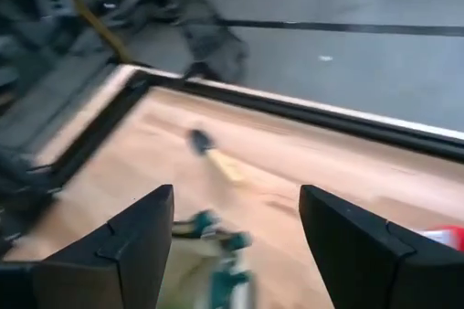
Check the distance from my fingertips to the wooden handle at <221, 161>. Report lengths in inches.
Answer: 13.6 in
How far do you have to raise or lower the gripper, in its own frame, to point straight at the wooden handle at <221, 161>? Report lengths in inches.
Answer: 5.1 in down
